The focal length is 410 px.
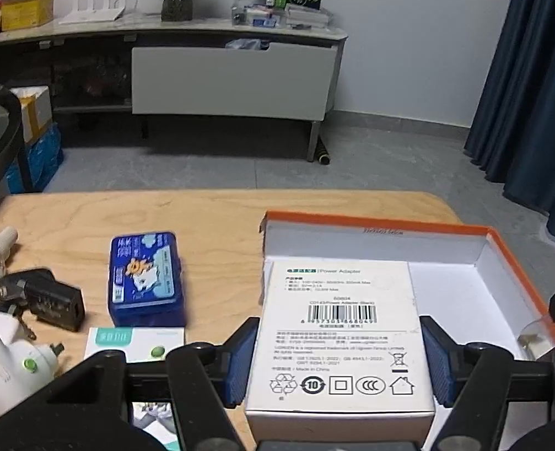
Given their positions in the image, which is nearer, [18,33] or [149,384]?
[149,384]

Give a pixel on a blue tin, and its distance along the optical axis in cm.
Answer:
(147, 280), 30.0 cm

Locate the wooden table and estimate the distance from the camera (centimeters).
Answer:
(210, 220), 42.6 centimeters

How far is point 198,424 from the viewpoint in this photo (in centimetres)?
6.9

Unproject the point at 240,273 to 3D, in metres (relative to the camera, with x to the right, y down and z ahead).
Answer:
(-0.033, 0.042, 0.364)

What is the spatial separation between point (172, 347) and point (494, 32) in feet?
5.903

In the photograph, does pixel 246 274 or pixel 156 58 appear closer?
pixel 246 274

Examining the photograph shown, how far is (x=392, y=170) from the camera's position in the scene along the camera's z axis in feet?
4.747

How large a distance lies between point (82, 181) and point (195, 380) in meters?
1.254

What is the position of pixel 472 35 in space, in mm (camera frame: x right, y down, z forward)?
(798, -819, 1470)

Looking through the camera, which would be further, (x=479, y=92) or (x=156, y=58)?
(x=479, y=92)

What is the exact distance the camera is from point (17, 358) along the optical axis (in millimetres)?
211

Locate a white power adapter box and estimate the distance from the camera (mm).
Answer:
[342,341], 127 mm

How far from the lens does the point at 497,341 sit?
0.310m

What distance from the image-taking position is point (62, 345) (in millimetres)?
260

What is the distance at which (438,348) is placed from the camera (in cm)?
11.2

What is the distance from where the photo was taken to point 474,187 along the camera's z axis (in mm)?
1423

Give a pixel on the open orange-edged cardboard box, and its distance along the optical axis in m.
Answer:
(513, 275), 0.329 m

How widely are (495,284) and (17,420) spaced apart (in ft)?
1.295

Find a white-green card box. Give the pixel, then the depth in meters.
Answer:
(138, 344), 0.253 meters

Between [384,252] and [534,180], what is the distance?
4.071ft

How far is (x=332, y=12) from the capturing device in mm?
1426
